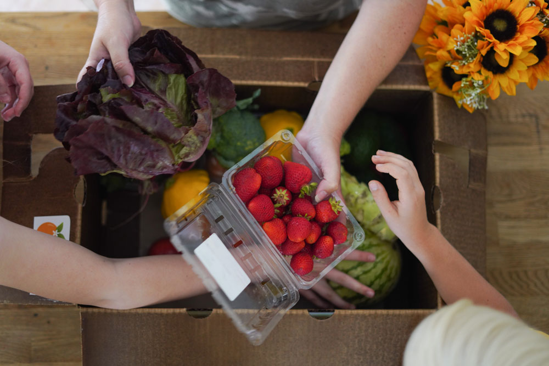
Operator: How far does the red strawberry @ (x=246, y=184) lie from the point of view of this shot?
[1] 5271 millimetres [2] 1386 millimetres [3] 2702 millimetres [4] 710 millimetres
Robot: 4
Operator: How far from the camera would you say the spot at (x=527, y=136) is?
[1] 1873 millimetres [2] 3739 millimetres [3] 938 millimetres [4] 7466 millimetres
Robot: 3
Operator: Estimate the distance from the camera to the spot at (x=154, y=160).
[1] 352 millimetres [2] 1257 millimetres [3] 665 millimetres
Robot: 3
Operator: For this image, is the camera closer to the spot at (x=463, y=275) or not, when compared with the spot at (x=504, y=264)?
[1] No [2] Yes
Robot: 2
